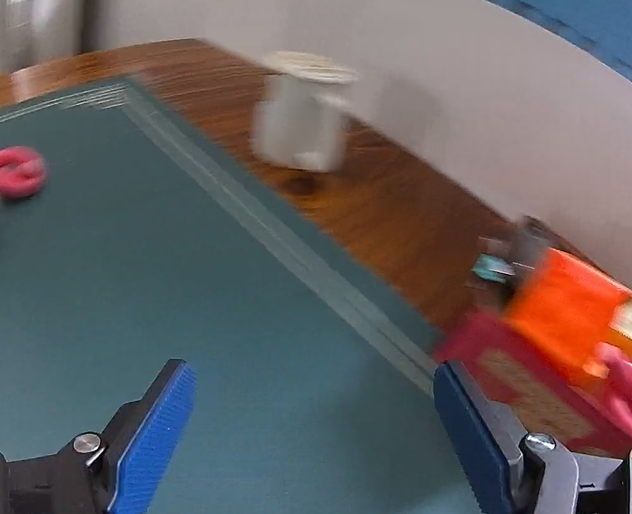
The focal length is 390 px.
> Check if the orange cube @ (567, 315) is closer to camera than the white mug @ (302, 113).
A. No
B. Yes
B
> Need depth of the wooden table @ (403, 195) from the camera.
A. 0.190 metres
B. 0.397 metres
B
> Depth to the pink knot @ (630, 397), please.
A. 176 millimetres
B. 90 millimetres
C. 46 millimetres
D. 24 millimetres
A
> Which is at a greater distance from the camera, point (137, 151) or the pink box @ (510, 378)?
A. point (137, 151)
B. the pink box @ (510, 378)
A
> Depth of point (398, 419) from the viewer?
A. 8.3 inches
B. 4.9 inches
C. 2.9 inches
A
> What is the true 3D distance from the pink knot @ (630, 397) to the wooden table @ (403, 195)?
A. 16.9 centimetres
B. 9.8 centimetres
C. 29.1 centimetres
C
